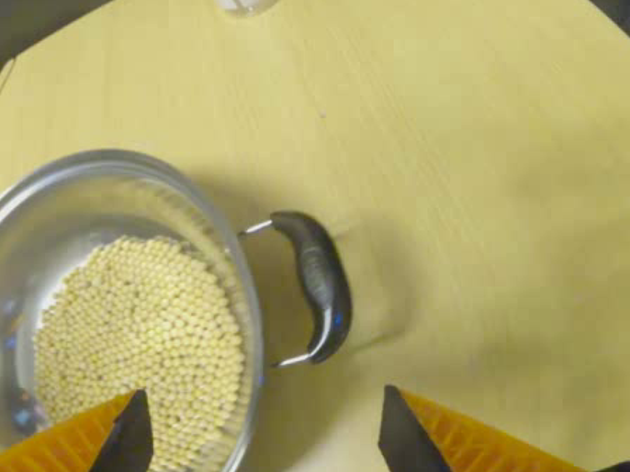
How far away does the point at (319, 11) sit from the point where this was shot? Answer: about 0.362 m
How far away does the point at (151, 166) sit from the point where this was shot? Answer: about 0.240 m
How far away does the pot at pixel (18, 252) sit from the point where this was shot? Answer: about 0.292 m
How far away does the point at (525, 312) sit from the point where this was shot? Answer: about 0.240 m
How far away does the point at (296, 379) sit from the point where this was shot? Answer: about 0.259 m
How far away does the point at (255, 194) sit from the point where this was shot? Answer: about 0.312 m
